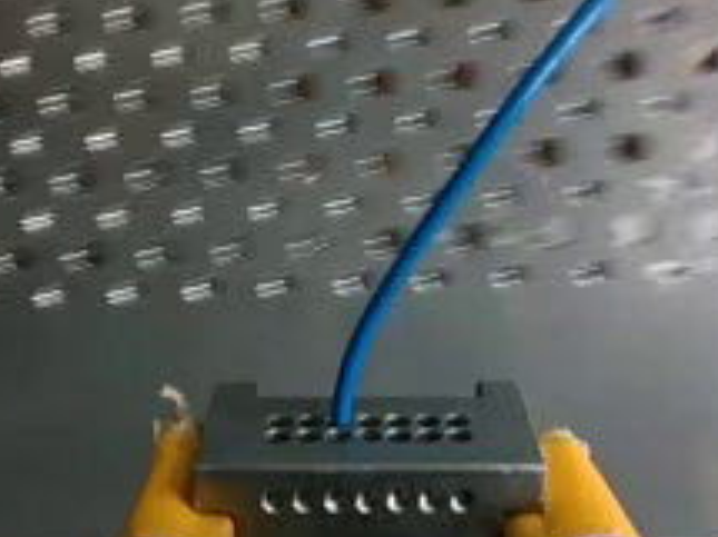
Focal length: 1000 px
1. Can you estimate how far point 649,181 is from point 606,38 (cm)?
Straight line: 3.6 centimeters.
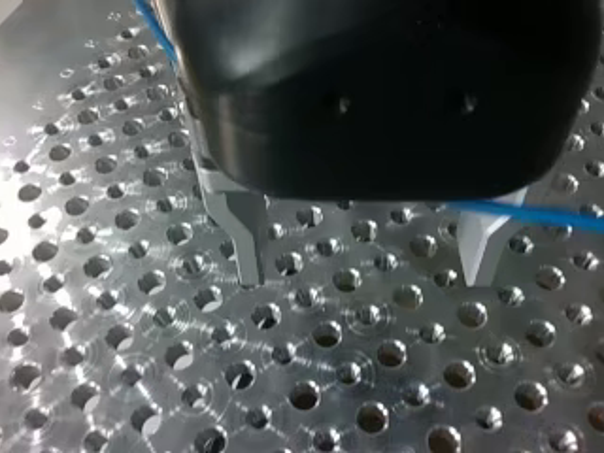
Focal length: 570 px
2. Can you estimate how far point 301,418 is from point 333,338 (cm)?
Straight line: 2.6 centimeters.
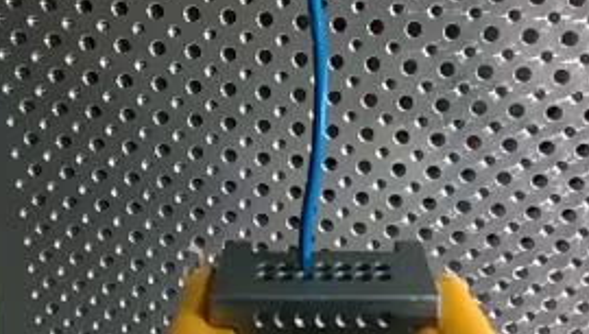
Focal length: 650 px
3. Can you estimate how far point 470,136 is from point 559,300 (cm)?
Straight line: 12.2 centimeters.
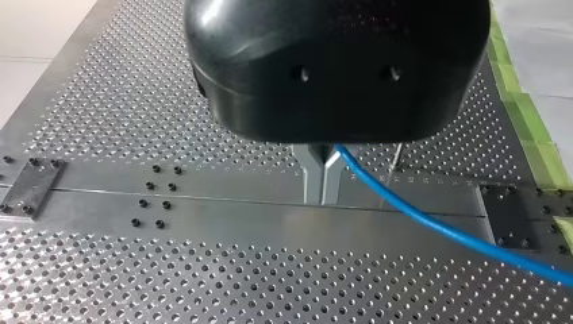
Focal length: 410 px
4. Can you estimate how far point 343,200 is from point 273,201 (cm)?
Straight line: 9.4 centimeters.
